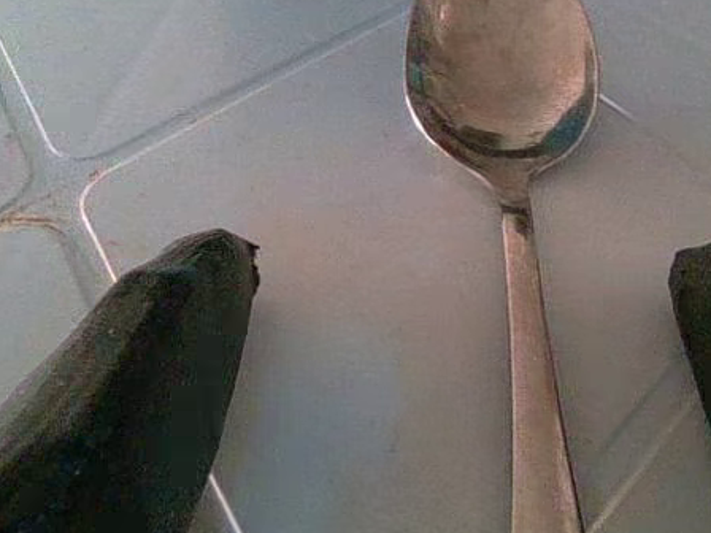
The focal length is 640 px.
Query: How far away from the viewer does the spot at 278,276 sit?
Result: 112 mm
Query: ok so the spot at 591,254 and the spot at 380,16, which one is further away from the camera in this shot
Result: the spot at 380,16
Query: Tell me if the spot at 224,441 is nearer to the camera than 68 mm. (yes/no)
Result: no
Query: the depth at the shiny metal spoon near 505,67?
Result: 122 mm
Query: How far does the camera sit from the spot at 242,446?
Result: 95 mm
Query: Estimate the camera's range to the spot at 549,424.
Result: 93 mm
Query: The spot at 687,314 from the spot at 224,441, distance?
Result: 72 mm
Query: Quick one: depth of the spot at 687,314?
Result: 95 mm
